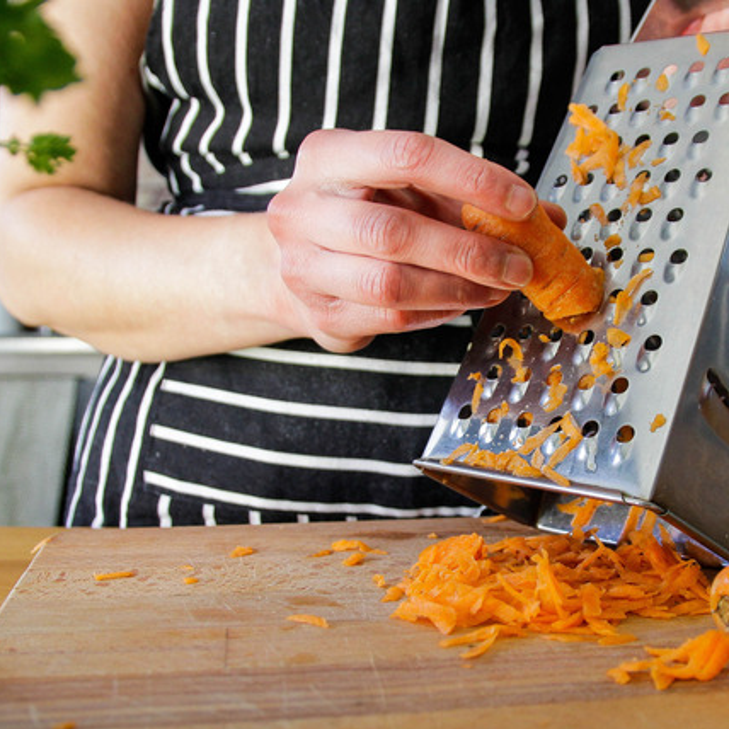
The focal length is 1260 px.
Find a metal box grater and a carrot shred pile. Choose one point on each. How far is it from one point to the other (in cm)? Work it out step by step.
Metal box grater: pixel (677, 312), depth ~ 47.8 cm
Carrot shred pile: pixel (549, 586), depth ~ 46.0 cm
Difference across the image ~ 11.3 cm
Depth difference = 47.8 - 46.0 = 1.8 cm
Distance = sqrt(difference across the image**2 + depth difference**2) = sqrt(11.3**2 + 1.8**2) = 11.4 cm
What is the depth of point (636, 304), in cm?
49.7
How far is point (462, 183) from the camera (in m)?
0.445
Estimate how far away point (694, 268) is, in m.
0.484
